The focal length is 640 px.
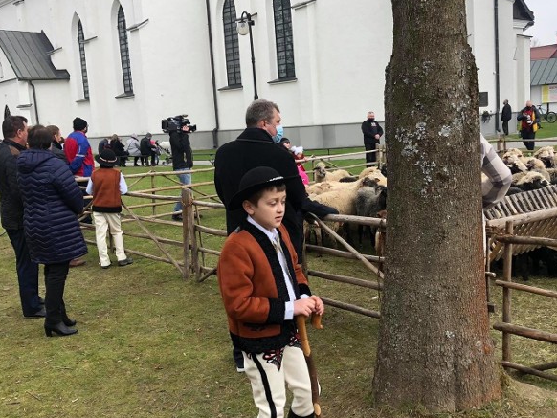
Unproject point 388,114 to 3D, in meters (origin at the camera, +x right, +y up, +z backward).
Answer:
(0.64, 0.56, -3.74)

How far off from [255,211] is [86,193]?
8.24 metres

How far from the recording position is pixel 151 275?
28.1 ft

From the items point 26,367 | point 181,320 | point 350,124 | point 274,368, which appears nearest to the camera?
point 274,368

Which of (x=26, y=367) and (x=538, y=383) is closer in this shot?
(x=538, y=383)

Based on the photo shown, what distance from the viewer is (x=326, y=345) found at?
5540mm

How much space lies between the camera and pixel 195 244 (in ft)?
26.1

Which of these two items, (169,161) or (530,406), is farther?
(169,161)

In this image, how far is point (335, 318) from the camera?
632cm

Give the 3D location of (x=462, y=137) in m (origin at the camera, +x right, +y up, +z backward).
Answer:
(1.04, 0.40, -3.55)

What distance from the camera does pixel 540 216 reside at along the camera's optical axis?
573 centimetres

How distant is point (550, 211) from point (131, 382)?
4.09 meters

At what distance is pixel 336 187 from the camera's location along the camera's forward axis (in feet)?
36.2

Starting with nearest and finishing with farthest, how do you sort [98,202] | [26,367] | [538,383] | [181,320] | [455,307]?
[455,307], [538,383], [26,367], [181,320], [98,202]

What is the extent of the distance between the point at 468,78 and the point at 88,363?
388 centimetres

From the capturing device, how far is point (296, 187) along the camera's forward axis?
452cm

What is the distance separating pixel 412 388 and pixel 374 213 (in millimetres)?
5980

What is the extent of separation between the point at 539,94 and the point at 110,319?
184 feet

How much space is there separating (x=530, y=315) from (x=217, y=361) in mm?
3073

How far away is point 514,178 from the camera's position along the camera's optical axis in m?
9.27

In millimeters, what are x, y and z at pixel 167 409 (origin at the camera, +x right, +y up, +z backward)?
(-780, -1421, -4488)

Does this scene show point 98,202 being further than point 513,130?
No

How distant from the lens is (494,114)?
2990 centimetres
